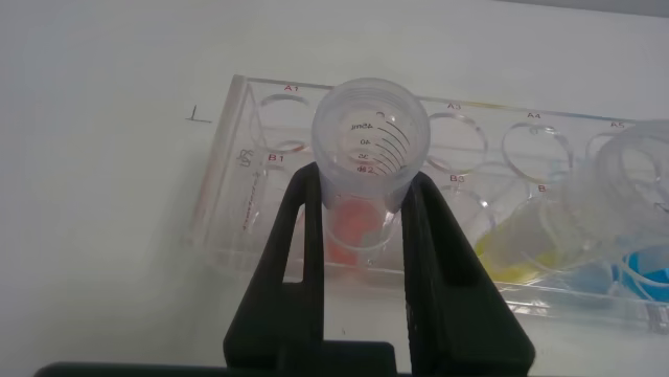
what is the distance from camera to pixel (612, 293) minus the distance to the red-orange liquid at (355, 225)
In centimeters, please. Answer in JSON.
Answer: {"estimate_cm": 6.1}
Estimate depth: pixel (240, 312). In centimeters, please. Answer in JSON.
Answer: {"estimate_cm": 7.6}
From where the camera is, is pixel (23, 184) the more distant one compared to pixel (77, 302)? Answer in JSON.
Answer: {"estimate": true}
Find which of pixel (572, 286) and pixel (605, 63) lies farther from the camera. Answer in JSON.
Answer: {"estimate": "pixel (605, 63)"}
